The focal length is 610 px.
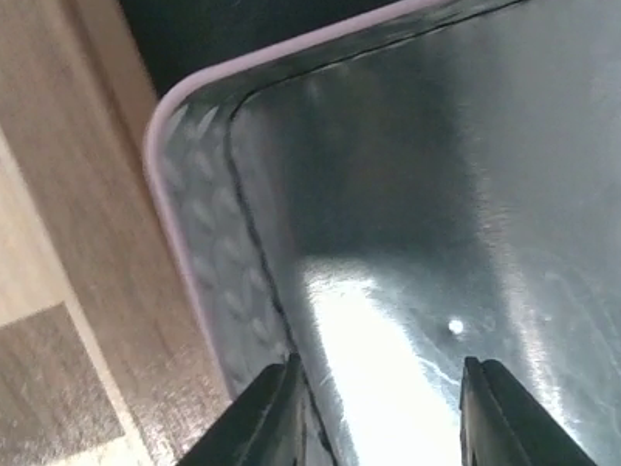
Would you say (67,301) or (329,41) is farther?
(67,301)

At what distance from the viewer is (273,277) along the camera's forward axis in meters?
0.14

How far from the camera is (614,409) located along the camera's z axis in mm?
140

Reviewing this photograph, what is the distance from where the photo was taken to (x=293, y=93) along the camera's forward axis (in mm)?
137

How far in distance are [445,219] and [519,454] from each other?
0.08 meters

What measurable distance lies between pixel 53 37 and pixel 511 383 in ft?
0.34

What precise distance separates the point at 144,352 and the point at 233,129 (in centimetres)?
5.1

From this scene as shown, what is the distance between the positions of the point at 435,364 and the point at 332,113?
6.3cm

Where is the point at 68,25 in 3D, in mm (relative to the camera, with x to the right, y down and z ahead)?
(-47, -41, 119)

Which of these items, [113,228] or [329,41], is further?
[113,228]

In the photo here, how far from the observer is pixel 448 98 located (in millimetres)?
132

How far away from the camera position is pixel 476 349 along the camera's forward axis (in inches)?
5.56

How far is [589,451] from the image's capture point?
0.14 meters

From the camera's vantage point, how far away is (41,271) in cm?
12.9

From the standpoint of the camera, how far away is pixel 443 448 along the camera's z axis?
0.14 meters

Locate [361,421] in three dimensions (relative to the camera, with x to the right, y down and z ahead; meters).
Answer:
(0.012, 0.045, 0.147)

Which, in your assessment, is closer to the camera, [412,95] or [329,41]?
[329,41]

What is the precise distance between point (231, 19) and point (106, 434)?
0.09 m

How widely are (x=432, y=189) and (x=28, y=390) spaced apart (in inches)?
3.78

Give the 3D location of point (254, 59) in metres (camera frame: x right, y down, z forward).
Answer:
(-0.008, -0.026, 0.091)

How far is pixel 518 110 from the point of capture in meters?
0.13
